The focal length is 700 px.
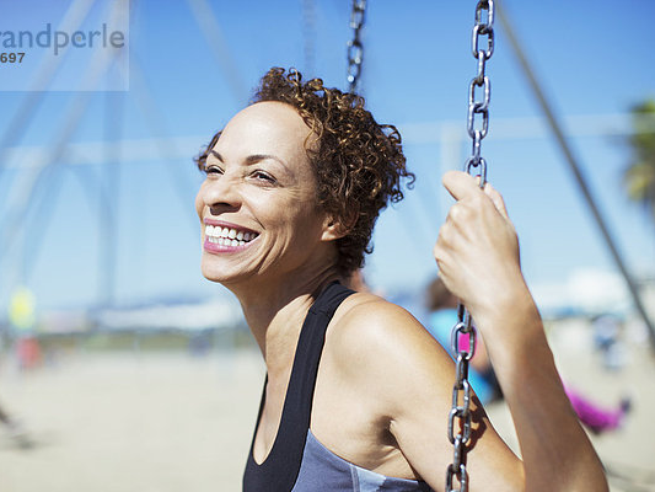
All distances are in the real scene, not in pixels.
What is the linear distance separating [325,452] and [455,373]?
1.17 feet

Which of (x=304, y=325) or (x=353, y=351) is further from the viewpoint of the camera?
(x=304, y=325)

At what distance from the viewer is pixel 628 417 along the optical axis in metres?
9.73

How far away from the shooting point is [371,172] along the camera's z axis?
2048 mm

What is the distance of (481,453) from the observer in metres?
1.33

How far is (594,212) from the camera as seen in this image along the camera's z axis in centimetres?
426

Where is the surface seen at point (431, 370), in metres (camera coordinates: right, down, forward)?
(0.21, 0.25, 1.40)

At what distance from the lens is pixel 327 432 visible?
61.8 inches

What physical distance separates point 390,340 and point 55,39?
5.82m

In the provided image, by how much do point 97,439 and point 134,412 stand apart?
2.40 m

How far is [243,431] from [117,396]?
16.4 feet

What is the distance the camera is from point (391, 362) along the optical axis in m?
1.42

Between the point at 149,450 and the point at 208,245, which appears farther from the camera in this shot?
the point at 149,450

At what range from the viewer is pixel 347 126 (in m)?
2.01

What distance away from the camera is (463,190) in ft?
4.09

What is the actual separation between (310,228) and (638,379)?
15.8 m

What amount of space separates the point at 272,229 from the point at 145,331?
24.9 m

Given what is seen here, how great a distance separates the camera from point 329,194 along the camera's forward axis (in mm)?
1932

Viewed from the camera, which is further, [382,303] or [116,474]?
[116,474]

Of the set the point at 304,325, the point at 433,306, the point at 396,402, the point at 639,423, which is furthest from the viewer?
the point at 639,423

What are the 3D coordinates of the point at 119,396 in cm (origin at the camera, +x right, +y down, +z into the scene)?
(-389, 282, 1309)

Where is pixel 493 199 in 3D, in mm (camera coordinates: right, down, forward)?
(307, -85, 1308)

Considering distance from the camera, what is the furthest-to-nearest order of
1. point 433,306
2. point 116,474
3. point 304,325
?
point 116,474 → point 433,306 → point 304,325
